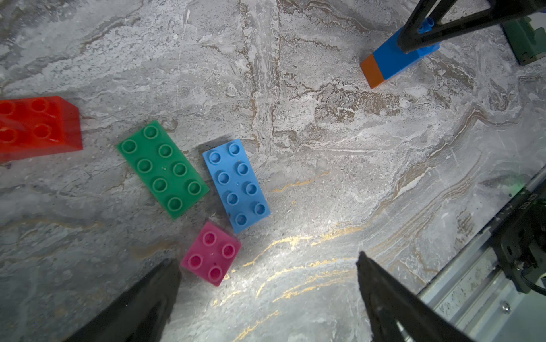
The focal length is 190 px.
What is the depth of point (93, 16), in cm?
15.6
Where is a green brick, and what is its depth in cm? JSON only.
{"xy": [162, 169], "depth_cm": 13.7}
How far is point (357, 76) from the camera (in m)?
0.222
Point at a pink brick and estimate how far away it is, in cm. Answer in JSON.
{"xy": [211, 254], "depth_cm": 13.9}
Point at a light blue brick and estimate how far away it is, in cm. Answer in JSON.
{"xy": [236, 185], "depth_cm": 15.1}
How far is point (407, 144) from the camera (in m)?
0.228
